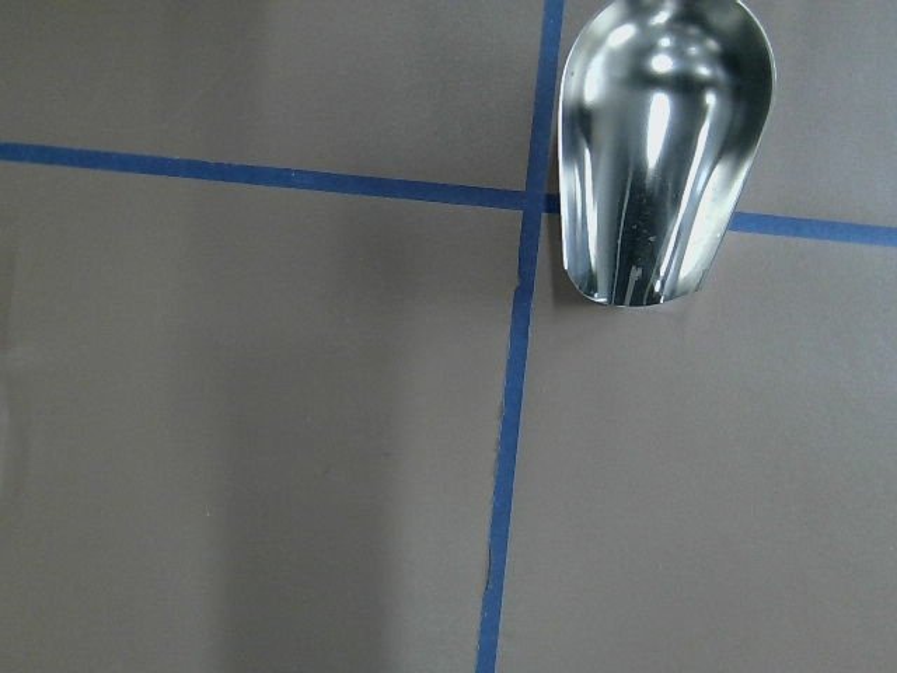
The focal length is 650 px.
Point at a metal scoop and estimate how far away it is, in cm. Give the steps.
Pixel: (667, 83)
Opposite edges: (559, 152), (754, 152)
Span in the image = 754 − 559 = 195 px
Real span ≈ 9.1 cm
Depth = focal length × real span / span in the image = 650 × 9.1 / 195 = 30.3 cm
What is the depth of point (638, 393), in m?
0.338
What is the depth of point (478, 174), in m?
0.339
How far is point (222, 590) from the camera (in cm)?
34.1
